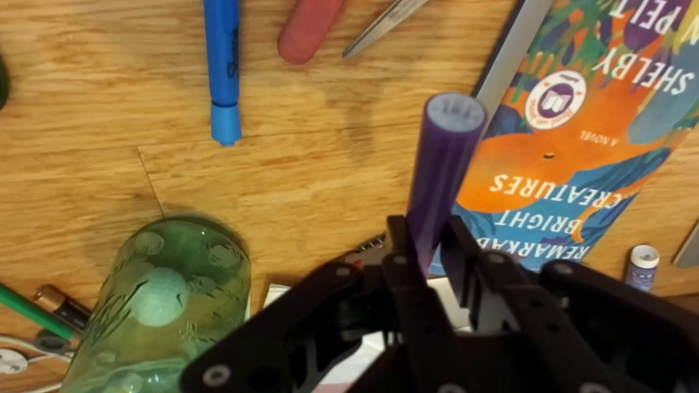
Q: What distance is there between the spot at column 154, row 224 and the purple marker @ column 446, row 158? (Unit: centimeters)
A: ~23.3 cm
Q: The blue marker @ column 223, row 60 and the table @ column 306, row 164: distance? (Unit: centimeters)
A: ~9.2 cm
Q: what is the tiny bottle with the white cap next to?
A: the colourful book
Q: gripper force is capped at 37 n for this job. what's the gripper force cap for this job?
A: the gripper force is capped at 37 n.
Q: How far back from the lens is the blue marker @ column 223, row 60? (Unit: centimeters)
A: ~21.3 cm
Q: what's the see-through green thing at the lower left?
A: it's a green transparent container, like a glass or bottle.
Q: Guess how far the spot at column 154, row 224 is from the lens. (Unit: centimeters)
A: ~28.1 cm
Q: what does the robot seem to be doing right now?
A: it's gripping a purple marker-like stick and holding it above the wooden surface.
